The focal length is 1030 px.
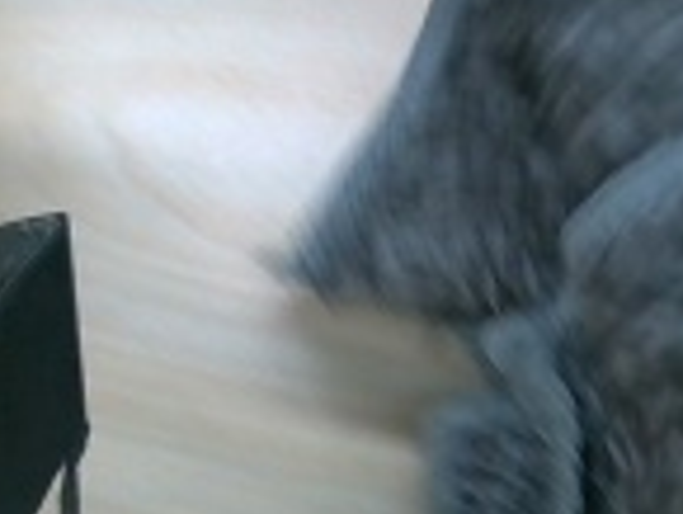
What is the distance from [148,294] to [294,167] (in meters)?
0.032

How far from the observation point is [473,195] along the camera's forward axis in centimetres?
13.1

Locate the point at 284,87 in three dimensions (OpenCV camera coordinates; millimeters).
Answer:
(-10, -30, 177)

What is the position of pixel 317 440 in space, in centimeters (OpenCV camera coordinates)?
(-0.3, 2.7, 15.2)

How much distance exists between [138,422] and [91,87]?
61 mm

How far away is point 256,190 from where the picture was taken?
0.170 meters

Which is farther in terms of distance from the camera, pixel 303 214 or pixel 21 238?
pixel 303 214

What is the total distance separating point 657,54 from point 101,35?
111mm

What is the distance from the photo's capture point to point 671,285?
0.305ft

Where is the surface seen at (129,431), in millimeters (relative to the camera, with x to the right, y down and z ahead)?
(-31, 26, 155)

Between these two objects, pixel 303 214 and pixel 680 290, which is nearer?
pixel 680 290

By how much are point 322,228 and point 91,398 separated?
0.143 feet

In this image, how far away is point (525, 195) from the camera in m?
0.122

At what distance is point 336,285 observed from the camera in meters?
0.159

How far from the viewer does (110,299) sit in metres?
0.164

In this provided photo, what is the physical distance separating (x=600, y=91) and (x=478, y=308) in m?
0.040

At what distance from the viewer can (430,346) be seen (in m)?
0.156

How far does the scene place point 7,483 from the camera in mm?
86

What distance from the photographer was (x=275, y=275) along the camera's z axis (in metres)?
0.163

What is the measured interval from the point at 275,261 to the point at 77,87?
1.96 inches
